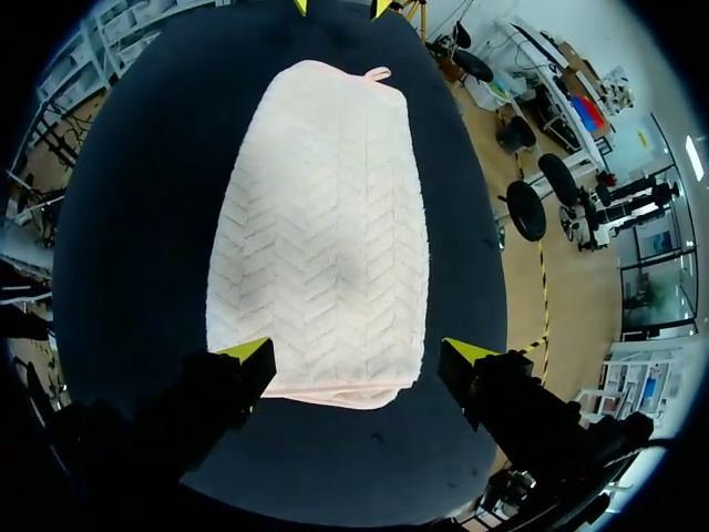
Which of the point at (392, 329) or the point at (423, 116) is the shorter distance from the camera?
=> the point at (392, 329)
In terms of depth, which comes first from the camera: the point at (417, 133) or the point at (531, 216)?
=> the point at (417, 133)
Of the point at (197, 275) and the point at (433, 419), which has the smaller depth?
=> the point at (197, 275)
Compute the depth of the point at (360, 401) in camera coordinates. [m]
=> approx. 0.195 m
